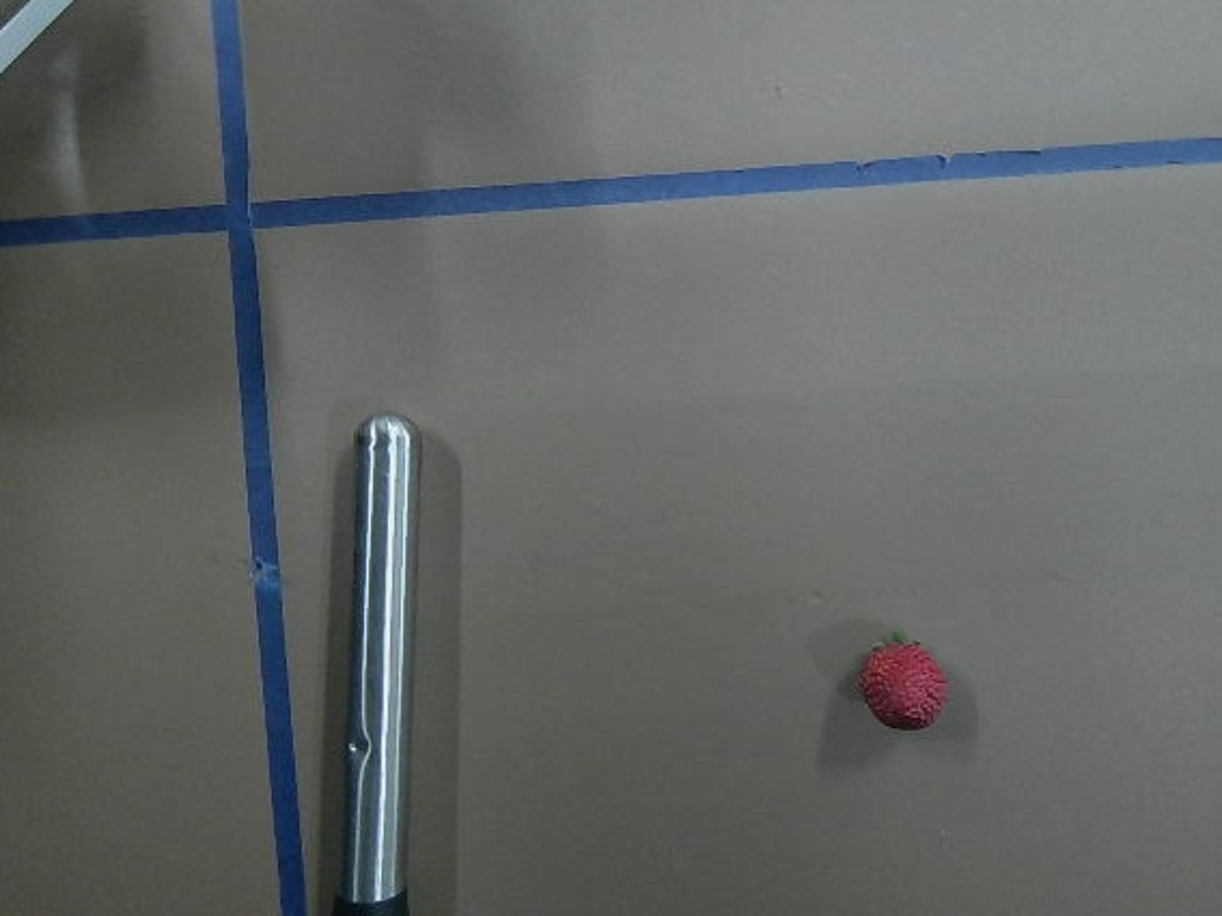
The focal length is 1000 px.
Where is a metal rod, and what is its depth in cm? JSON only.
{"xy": [389, 440], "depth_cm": 35.8}
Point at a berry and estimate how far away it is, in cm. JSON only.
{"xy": [901, 677], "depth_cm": 35.4}
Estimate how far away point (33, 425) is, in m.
0.37
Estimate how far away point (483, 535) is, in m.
0.38
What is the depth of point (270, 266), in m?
0.38
